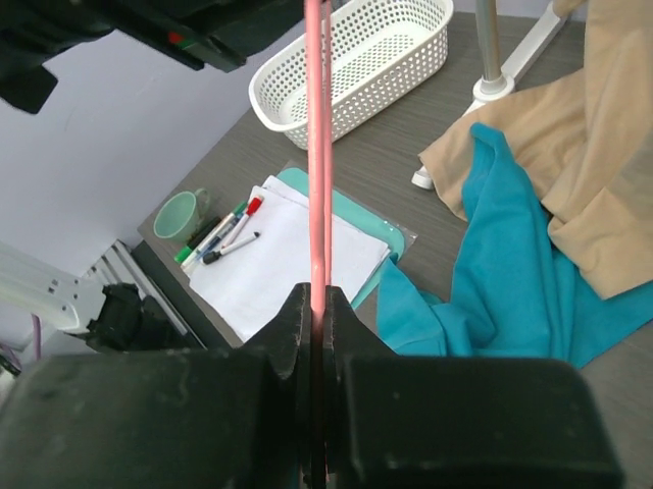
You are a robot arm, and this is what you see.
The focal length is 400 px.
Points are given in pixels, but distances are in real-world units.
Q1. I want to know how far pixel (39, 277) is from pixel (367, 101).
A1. 509 mm

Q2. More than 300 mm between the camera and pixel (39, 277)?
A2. yes

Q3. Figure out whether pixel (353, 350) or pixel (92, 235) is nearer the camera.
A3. pixel (353, 350)

